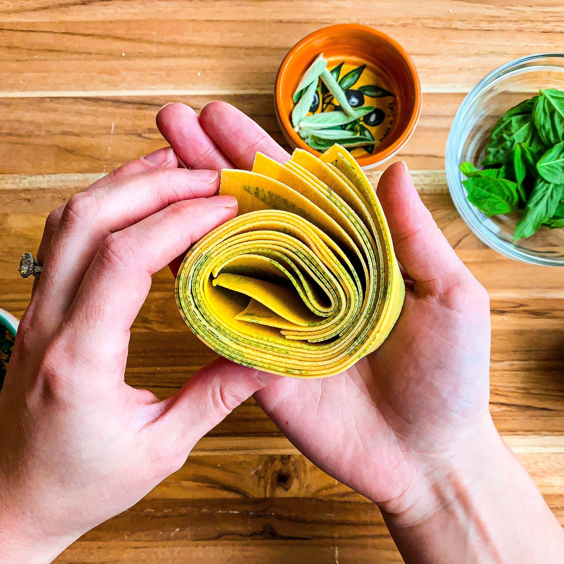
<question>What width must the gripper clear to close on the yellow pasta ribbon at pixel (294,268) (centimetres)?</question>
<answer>8 centimetres.</answer>
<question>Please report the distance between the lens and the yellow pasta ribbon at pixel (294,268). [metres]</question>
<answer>0.29 metres.</answer>
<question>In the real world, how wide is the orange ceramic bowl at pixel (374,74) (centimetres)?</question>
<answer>8 centimetres.</answer>
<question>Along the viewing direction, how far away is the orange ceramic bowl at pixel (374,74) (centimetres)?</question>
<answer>40 centimetres.</answer>
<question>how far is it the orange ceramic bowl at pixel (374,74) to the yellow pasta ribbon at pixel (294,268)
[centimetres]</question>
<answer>17 centimetres.</answer>
